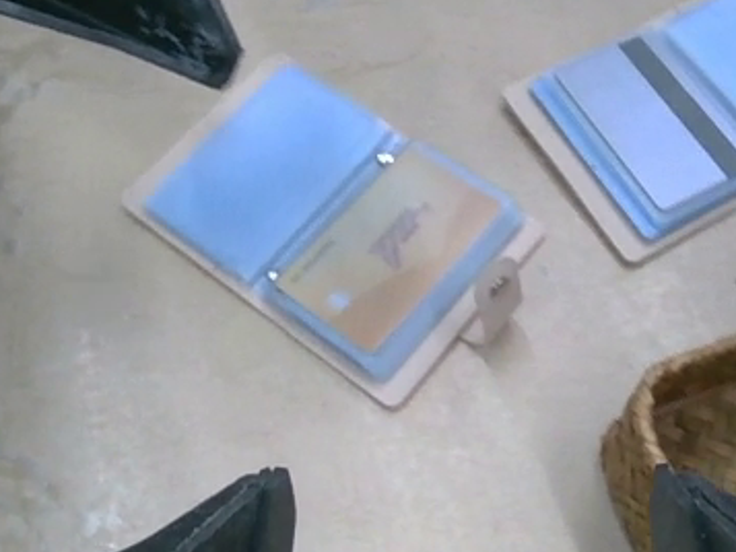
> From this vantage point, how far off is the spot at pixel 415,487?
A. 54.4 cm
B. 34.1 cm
B.
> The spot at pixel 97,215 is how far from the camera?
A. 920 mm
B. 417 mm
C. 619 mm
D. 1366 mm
B.
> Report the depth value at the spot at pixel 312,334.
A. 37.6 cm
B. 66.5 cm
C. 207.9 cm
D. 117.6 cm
A.
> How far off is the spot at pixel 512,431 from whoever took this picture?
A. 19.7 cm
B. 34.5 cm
B.
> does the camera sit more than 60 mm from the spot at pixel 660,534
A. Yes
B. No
A.
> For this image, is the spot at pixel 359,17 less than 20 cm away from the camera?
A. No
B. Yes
A.
